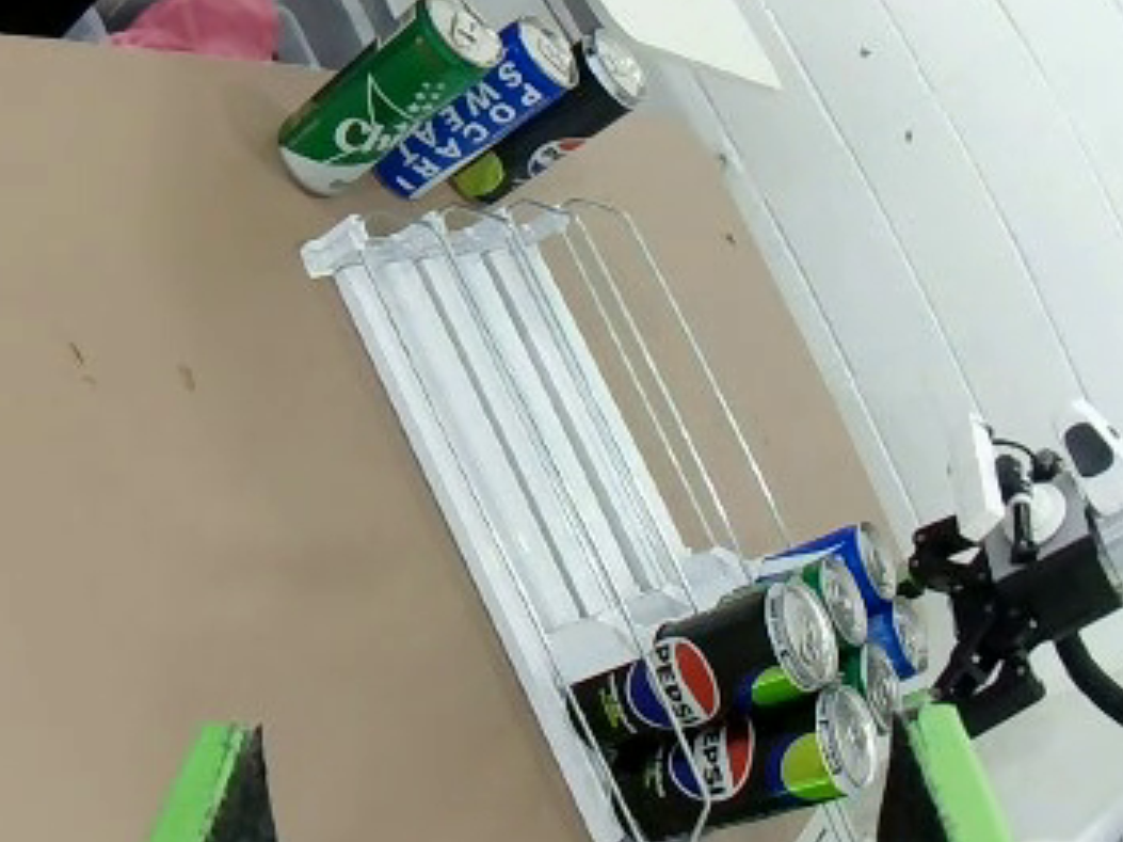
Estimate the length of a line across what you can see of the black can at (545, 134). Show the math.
Real size: about 14.0 cm
Endpoints: (480, 201), (629, 51)
Size in the image = sqrt((629 - 480)^2 + (201 - 51)^2) = 211 px
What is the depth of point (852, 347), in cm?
194.5
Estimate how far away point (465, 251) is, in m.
0.716
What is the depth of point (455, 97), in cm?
59.5
